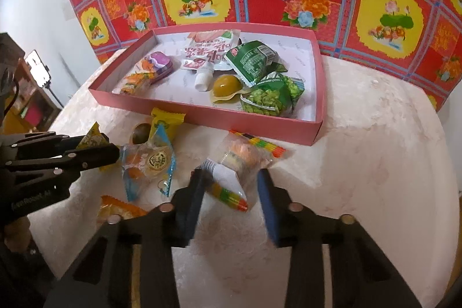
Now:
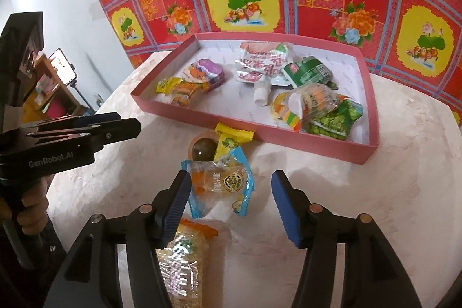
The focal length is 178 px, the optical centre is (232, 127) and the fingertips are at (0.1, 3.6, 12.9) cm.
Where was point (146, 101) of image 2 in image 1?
[101, 94]
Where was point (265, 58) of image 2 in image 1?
[209, 45]
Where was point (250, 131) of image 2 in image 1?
[183, 113]
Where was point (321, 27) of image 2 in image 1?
[272, 13]
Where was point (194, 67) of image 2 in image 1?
[146, 60]
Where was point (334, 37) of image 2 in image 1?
[286, 22]
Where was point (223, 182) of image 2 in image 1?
[148, 160]
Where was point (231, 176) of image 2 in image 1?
[155, 154]
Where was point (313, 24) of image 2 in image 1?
[264, 10]
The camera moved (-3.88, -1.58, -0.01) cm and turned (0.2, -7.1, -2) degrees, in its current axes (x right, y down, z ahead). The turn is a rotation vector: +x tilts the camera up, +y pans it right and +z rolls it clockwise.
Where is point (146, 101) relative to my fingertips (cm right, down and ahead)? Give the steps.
In image 1: (101, 94)
Lens distortion: too large to triangulate
Depth by eye ≈ 19.8 cm
Right of the camera ≈ -10.5 cm
Down from the camera ≈ -3.1 cm
From the fingertips = (right, down, depth) - fingertips = (-10.5, -3.1, 19.8) - (0.1, 3.6, 12.9) = (-10.6, -6.7, 6.9) cm
Between the fingers? no
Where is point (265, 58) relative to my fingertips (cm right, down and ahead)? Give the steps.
In image 1: (209, 45)
Lens distortion: too large to triangulate
Depth by eye ≈ 20.2 cm
Right of the camera ≈ 4.0 cm
Down from the camera ≈ -8.3 cm
From the fingertips = (right, down, depth) - fingertips = (4.0, -8.3, 20.2) - (0.1, 3.6, 12.9) = (3.9, -11.9, 7.3) cm
Between the fingers? no
